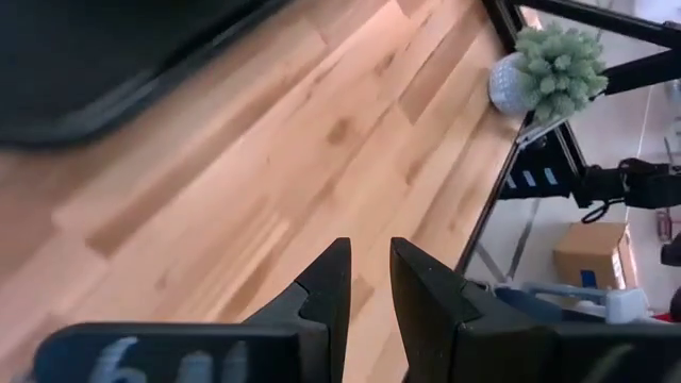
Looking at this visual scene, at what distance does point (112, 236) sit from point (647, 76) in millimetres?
726

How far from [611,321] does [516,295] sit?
278mm

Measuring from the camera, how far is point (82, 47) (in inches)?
9.15

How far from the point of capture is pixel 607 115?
3.350 metres

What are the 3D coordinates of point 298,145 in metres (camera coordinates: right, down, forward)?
(-0.043, -0.048, 0.336)

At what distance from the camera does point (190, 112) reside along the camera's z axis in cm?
27.6

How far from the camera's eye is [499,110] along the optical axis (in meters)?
0.585

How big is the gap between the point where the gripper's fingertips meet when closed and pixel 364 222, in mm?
272

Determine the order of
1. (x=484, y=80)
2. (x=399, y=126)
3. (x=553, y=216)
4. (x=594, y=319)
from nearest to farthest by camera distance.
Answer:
(x=399, y=126), (x=484, y=80), (x=594, y=319), (x=553, y=216)

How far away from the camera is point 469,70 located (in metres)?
0.537

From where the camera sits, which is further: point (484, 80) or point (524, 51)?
point (484, 80)

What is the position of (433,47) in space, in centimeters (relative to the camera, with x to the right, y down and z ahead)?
(12.7, -20.7, 48.3)

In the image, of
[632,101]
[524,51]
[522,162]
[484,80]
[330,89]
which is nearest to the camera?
[330,89]

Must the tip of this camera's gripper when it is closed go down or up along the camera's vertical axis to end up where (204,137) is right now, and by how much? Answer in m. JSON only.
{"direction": "up", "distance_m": 0.066}

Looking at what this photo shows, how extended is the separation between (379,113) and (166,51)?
230mm

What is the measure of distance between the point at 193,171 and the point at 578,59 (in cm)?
50.8

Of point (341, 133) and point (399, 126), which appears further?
point (399, 126)

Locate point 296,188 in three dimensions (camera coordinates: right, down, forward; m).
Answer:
(-0.045, -0.006, 0.331)

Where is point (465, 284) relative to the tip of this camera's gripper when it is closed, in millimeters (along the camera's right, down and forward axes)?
(16, 0, -36)

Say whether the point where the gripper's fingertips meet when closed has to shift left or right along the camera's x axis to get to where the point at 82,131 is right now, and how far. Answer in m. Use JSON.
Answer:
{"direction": "left", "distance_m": 0.173}

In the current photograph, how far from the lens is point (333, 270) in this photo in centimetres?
8.0

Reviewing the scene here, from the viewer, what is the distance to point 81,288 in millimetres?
225

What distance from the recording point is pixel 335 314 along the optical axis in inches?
2.44

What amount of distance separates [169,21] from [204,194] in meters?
0.138

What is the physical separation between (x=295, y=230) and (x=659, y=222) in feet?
16.770

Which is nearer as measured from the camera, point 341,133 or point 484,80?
point 341,133

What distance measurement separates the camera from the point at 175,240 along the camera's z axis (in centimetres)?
26.2
